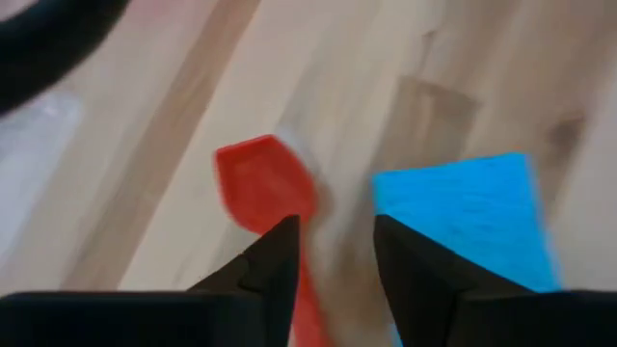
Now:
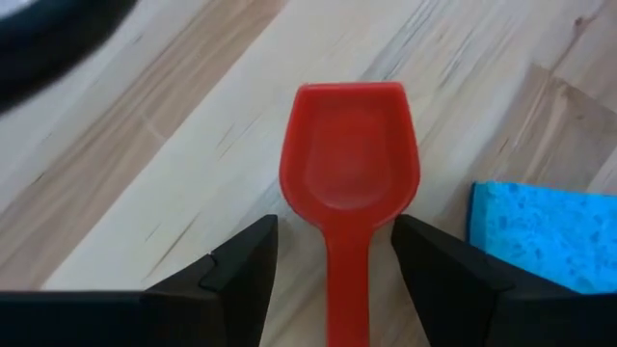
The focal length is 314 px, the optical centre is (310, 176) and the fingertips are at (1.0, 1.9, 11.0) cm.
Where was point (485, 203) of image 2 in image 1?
[375, 190]
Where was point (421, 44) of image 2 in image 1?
[319, 84]
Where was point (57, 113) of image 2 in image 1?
[85, 204]
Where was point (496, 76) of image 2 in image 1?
[377, 92]
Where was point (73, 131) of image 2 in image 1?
[98, 213]
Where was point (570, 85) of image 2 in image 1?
[431, 84]
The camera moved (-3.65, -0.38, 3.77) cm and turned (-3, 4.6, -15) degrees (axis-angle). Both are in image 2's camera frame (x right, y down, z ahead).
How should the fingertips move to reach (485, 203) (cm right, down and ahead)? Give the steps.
Same point in image 1: (375, 190)
Lens distortion: small
Without the rotation = (375, 190) rotated by (3, -4.6, 15) degrees = (346, 187)
Disparity in x = 346 - 485 = -139 px
Pixels from centre = 346 - 310 = 36 px
Depth = (focal length × move right - pixels from centre × move ahead) / disparity = (314 × (-3.65) - 36 × 3.77) / (-139) = (-1146.1 - 135.72) / (-139) = -1281.82 / (-139) = 9.2 cm
Right of the camera = (x - centre x) × depth / focal length = (485 - 310) × 9.2 / 314 = 5.1 cm
Down from the camera = (y - centre y) × depth / focal length = (203 - 176) × 9.2 / 314 = 0.8 cm
Offset = (right, down, depth) - fingertips = (5.1, 0.8, 9.2) - (1.0, 1.9, 11.0) = (4.1, -1.1, -1.8) cm
Would the fingertips close on that exact spot? maybe
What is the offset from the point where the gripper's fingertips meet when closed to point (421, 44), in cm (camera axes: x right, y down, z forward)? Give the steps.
Same point in image 1: (319, 84)
Lens distortion: small
Without the rotation = (319, 84) rotated by (3, -4.6, 15) degrees = (320, 69)
Disparity in x = 320 - 421 = -101 px
Pixels from centre = 320 - 310 = 10 px
Depth = (focal length × move right - pixels from centre × move ahead) / disparity = (314 × (-3.65) - 10 × 3.77) / (-101) = (-1146.1 - 37.7) / (-101) = -1183.8 / (-101) = 11.7 cm
Right of the camera = (x - centre x) × depth / focal length = (421 - 310) × 11.7 / 314 = 4.1 cm
Down from the camera = (y - centre y) × depth / focal length = (44 - 176) × 11.7 / 314 = -4.9 cm
Offset = (right, down, depth) - fingertips = (4.1, -4.9, 11.7) - (1.0, 1.9, 11.0) = (3.1, -6.8, 0.7) cm
Would the fingertips close on that exact spot? no
